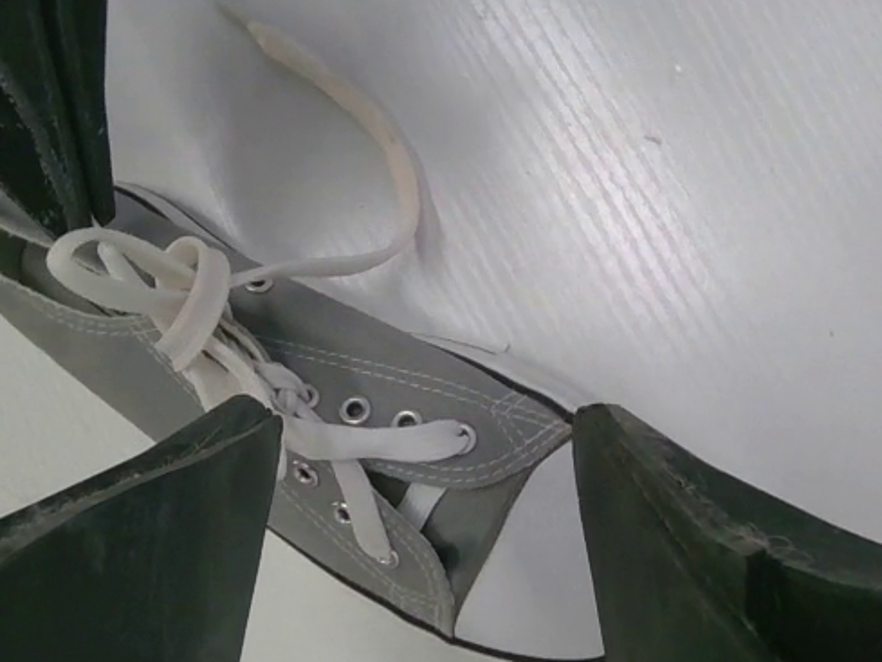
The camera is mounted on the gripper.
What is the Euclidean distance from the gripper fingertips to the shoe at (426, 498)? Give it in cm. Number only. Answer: 8.1
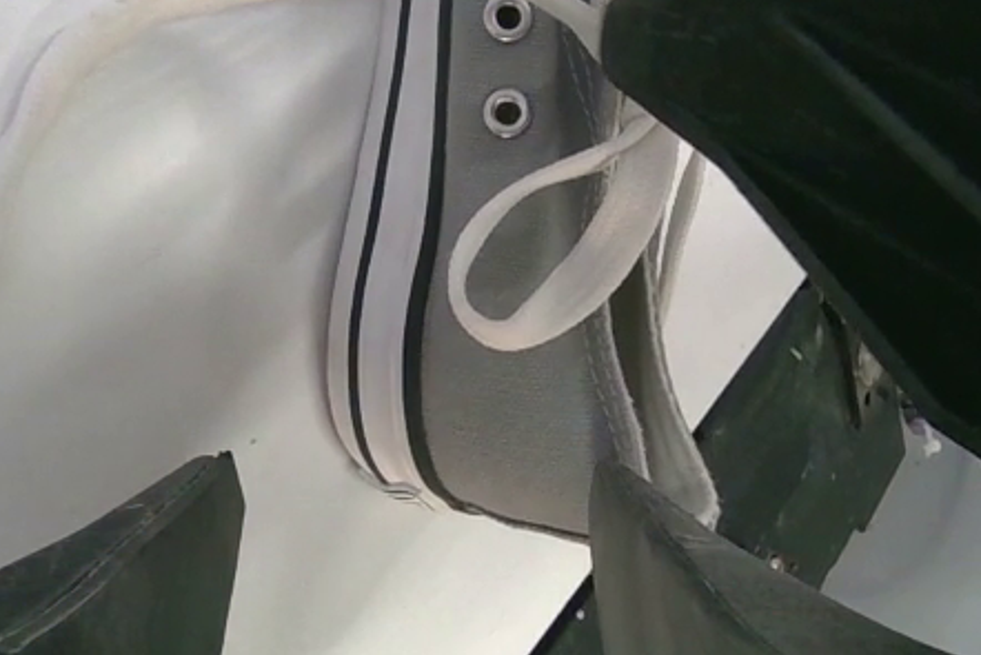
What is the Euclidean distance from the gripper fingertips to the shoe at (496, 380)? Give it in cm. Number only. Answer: 3.9
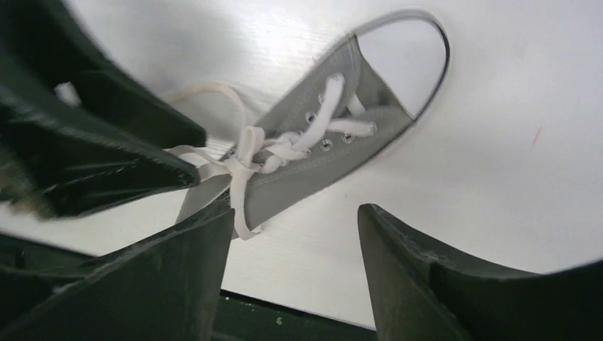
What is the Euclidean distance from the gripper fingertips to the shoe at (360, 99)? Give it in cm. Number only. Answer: 10.3
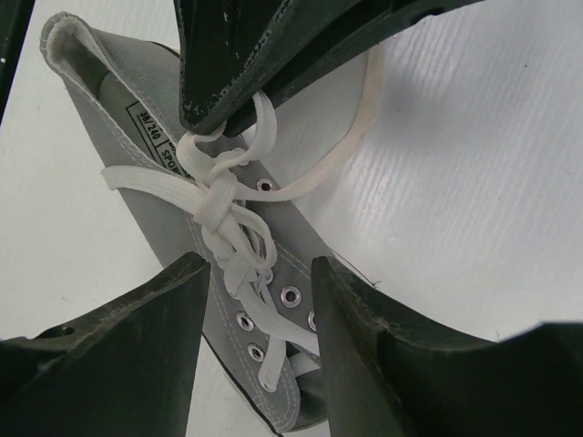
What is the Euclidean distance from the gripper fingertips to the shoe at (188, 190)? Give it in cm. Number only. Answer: 3.8
